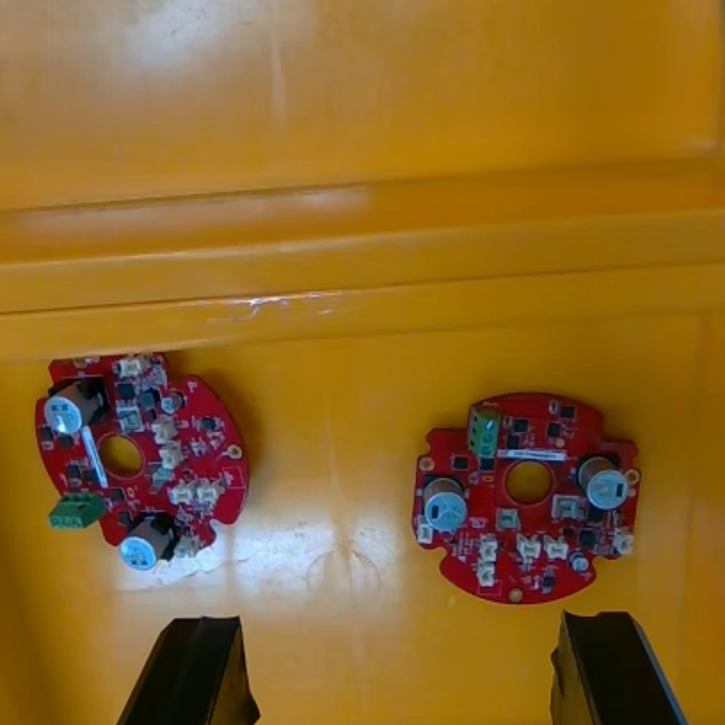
> Which is physically smaller: the green terminal block seen at 68,512, or the circuit board seen at 525,496?
The green terminal block.
> Is the silver cylindrical component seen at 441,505 narrow enough for the robot's fingers, which open to 3.8 centimeters? True or false?
True.
> which way should the circuit board seen at 525,496 move sideways to be horizontally centered in the image? one word please.
Left.
> Given that the circuit board seen at 525,496 won't move, must the green terminal block seen at 68,512 go left or right to reach it?
Right.
> For a robot that picked up the green terminal block seen at 68,512, which way would it carry it to reach the silver cylindrical component, left or right in the frame?
Right.
